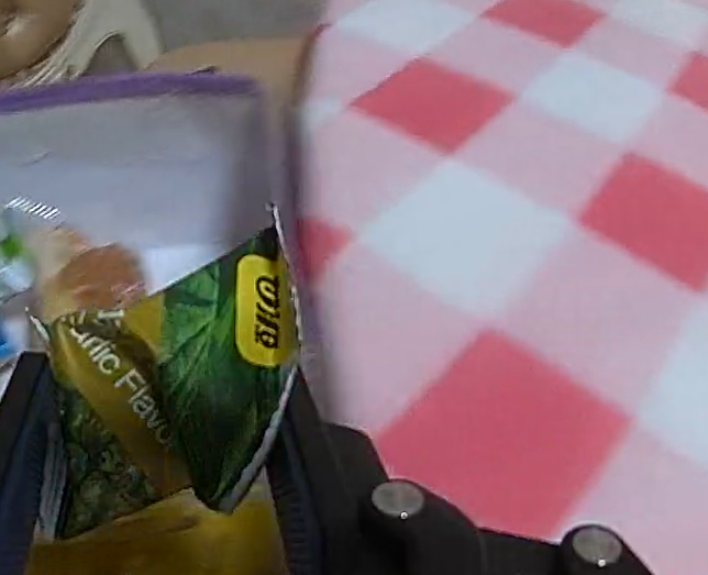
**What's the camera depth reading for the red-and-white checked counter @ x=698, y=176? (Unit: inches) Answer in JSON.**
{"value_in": 9.7}

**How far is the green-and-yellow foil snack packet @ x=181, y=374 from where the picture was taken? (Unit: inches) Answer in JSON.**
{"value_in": 4.3}

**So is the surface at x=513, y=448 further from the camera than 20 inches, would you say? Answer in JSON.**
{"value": false}

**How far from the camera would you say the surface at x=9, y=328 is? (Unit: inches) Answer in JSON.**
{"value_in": 11.8}

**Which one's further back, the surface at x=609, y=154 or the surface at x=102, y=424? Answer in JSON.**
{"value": "surface at x=609, y=154"}

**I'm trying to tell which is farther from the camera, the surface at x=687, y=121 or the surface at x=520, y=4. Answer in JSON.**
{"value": "surface at x=520, y=4"}

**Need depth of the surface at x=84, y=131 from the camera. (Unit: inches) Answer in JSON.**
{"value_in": 12.7}

